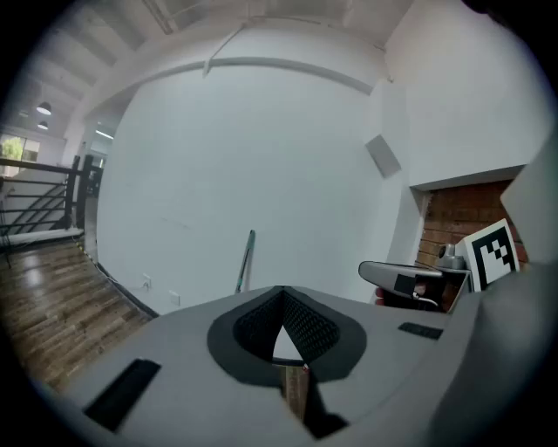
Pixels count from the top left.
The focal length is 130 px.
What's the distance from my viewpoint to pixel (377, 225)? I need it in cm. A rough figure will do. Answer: 65
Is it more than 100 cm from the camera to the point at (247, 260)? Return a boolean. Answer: false
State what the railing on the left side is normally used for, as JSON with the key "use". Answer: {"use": "keeping people from falling over an edge"}
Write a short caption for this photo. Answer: Gripper facing a blank white wall
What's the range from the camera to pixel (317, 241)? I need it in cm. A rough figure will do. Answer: 65
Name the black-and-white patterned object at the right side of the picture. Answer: a fiducial marker
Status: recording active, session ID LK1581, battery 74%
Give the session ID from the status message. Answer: LK1581
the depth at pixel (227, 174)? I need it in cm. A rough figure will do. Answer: 63
